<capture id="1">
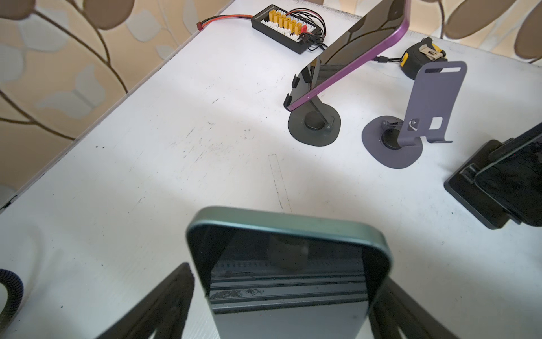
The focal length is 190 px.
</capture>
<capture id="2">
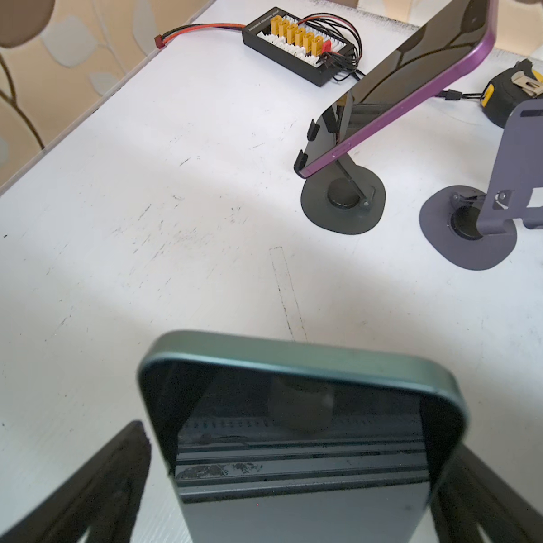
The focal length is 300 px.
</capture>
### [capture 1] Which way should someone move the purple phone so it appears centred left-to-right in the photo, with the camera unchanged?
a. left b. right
a.

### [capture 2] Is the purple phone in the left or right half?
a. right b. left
a.

